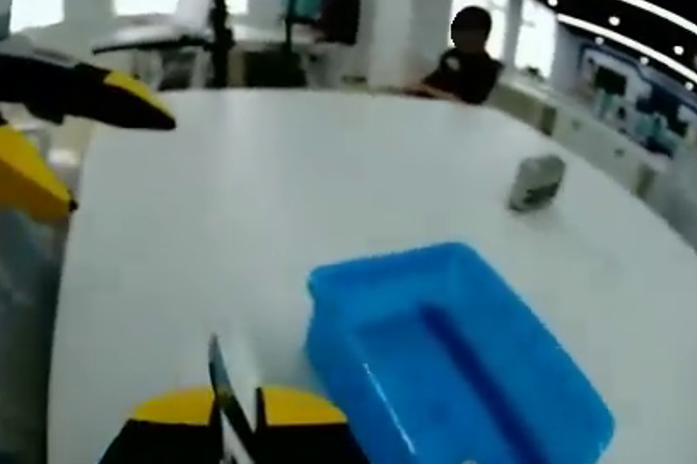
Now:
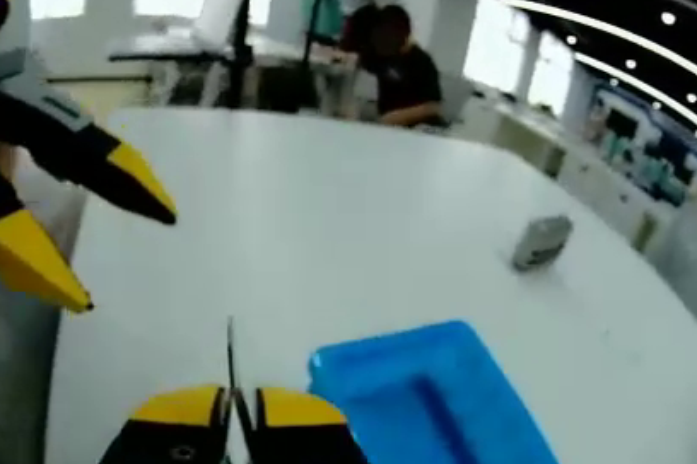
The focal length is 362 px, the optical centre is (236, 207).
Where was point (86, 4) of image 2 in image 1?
[65, 10]
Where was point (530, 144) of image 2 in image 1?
[521, 105]
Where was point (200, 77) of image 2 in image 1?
[187, 70]
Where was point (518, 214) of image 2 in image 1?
[511, 159]
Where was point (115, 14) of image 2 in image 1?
[95, 17]
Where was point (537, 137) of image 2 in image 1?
[527, 98]
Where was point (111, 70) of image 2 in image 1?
hidden
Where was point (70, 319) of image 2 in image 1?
[69, 281]
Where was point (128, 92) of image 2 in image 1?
hidden
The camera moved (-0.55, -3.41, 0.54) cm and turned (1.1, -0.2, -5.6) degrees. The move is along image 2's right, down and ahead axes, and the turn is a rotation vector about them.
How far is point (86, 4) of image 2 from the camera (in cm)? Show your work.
Match in image 1: (65, 10)
Lens distortion: too large to triangulate
Estimated depth ≈ 344.1 cm
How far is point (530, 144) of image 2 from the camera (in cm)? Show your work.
Match in image 1: (521, 105)
Lens distortion: too large to triangulate
Estimated depth ≈ 226.9 cm
